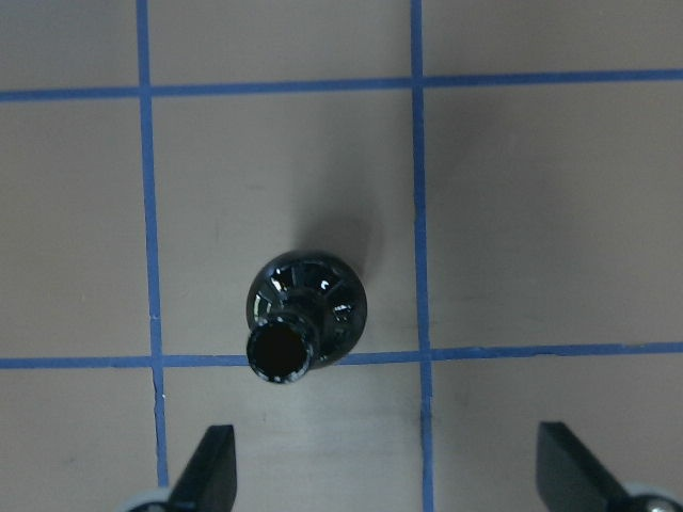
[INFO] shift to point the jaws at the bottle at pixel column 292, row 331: Left: 33 mm, up: 25 mm
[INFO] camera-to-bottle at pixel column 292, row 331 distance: 194 mm
